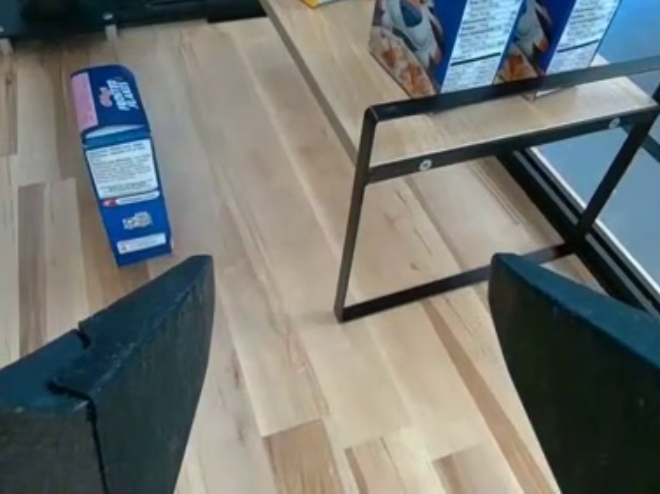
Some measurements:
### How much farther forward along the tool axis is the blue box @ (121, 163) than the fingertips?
229 mm

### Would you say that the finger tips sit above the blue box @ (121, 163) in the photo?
No

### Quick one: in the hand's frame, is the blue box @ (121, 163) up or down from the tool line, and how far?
Down 56 mm

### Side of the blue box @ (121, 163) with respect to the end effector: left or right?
Left

